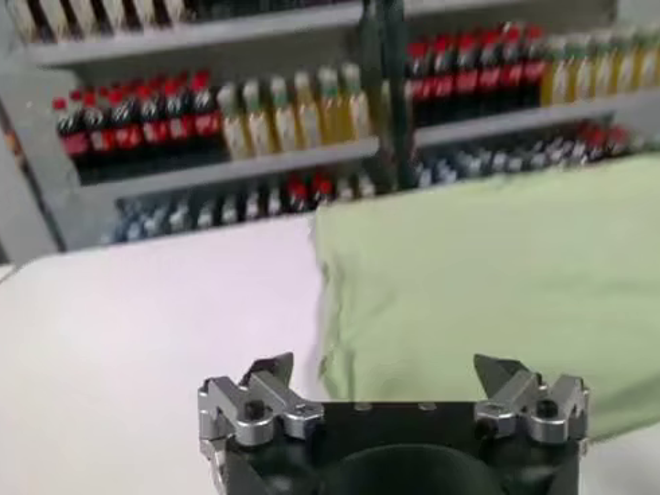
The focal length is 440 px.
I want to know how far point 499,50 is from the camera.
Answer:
1.26 m.
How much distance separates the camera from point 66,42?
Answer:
1.17 m.
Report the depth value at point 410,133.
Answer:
1.23 m.
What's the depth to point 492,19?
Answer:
1.48 m.
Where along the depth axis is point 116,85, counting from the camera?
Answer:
1.29 m.
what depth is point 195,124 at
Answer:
1.26 m.
